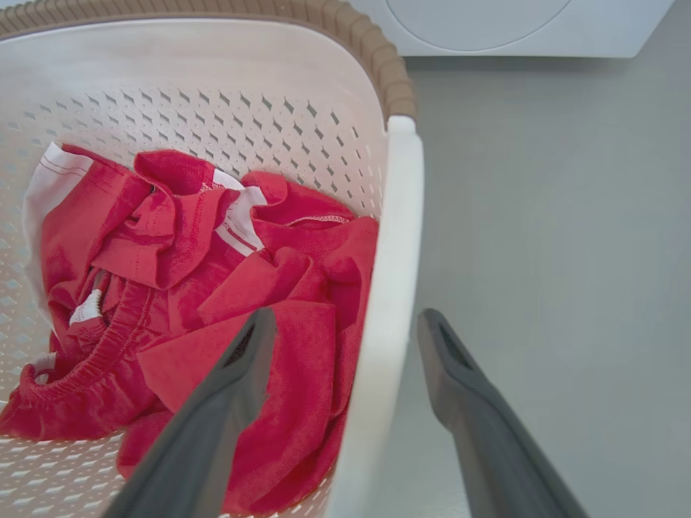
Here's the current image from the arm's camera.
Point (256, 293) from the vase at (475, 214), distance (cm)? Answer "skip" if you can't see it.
skip
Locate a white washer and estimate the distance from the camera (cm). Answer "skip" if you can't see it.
(493, 19), 25.3 centimetres
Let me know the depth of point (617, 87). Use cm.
~26.7 centimetres.
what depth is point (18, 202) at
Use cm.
~22.3 centimetres.
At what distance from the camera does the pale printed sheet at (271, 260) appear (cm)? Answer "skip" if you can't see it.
skip
